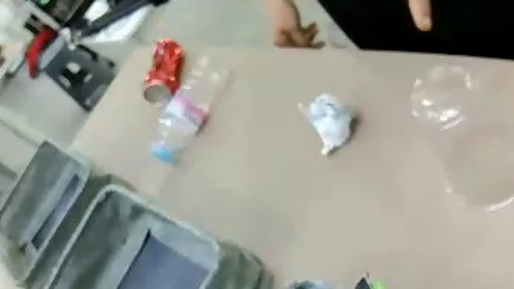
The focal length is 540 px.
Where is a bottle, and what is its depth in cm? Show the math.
Location: (182, 119)
Edge pixels: (160, 157), (215, 61)
Apparent size = √((215 − 160)² + (157 − 61)²) = 111 px
True size ≈ 19.1 cm
Depth = focal length × true size ÷ apparent size = 540 × 19.1 ÷ 111 = 92.9 cm
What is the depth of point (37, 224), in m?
1.05
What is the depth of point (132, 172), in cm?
99.0
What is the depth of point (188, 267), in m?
0.70
